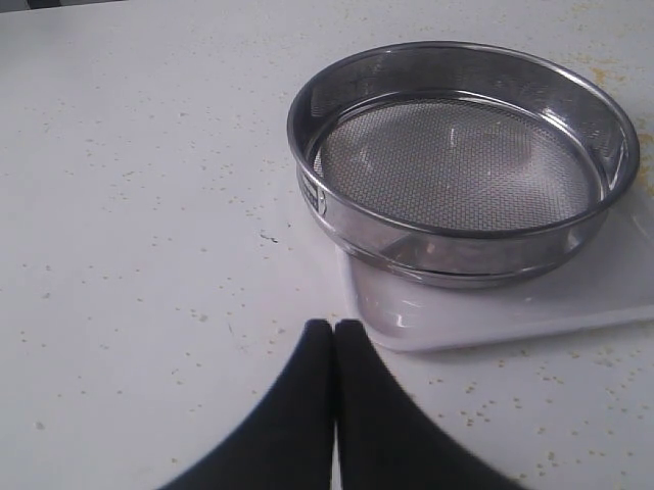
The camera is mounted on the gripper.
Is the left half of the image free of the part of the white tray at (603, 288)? yes
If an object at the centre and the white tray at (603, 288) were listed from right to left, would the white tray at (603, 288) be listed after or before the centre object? before
